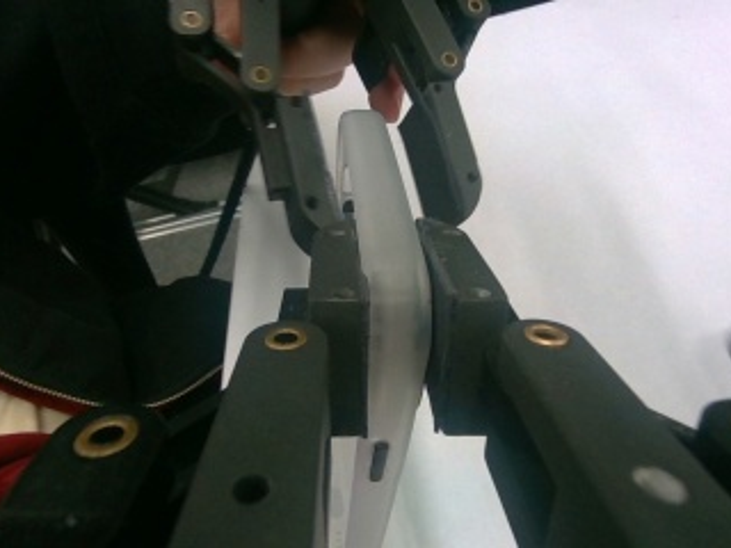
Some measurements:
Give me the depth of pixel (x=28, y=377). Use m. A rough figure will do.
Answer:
0.27 m from the camera.
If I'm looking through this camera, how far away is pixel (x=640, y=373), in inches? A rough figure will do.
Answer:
9 in or so.
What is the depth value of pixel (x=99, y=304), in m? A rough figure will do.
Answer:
Looks like 0.34 m.
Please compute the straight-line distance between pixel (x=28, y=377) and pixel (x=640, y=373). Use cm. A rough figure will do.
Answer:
32 cm
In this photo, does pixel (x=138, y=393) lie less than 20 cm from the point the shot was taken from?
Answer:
Nope
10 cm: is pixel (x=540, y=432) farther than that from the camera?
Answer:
Nope
